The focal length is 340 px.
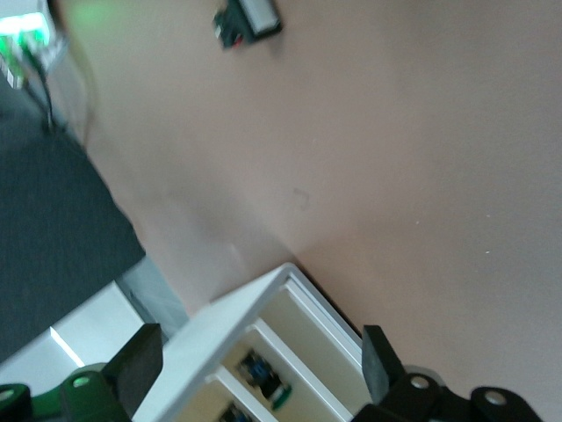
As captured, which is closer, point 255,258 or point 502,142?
point 502,142

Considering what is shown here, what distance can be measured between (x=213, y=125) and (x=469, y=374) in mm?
401

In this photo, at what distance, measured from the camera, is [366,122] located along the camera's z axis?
279mm

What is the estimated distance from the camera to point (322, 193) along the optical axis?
35.2 cm

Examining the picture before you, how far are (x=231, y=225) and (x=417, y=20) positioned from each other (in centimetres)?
34.7

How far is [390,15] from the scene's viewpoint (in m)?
0.226

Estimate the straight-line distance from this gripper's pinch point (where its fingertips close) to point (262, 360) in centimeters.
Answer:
31.9

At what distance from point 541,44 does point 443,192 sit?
0.376ft

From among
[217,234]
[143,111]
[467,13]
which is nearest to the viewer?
[467,13]

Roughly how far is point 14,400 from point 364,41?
268 mm

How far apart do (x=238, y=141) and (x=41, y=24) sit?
1.106 feet

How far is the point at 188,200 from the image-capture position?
0.524m

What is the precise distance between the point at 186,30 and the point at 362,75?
0.193 m

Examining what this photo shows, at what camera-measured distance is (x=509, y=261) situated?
0.272m

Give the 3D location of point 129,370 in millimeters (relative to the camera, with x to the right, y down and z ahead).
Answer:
(-54, 54, 118)

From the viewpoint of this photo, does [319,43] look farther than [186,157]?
No

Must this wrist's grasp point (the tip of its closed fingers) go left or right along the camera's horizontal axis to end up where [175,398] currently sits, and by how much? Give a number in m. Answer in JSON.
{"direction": "left", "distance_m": 0.092}

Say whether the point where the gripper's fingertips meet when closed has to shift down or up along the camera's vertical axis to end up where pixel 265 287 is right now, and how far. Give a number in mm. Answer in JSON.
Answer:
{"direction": "down", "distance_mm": 24}

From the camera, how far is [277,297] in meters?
0.470

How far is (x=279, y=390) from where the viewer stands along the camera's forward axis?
450 millimetres

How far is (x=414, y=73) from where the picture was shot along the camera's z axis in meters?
0.237

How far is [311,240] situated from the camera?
15.96 inches

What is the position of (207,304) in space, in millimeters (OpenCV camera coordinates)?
(-158, 187, 707)

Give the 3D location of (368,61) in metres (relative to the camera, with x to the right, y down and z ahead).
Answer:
(0.063, -0.113, 0.251)

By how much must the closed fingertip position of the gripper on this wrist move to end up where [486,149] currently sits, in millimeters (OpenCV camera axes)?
(152, -108, 72)

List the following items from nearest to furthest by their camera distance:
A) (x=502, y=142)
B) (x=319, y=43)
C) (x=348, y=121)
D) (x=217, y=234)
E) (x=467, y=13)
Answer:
(x=467, y=13) < (x=502, y=142) < (x=319, y=43) < (x=348, y=121) < (x=217, y=234)

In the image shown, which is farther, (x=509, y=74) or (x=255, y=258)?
(x=255, y=258)
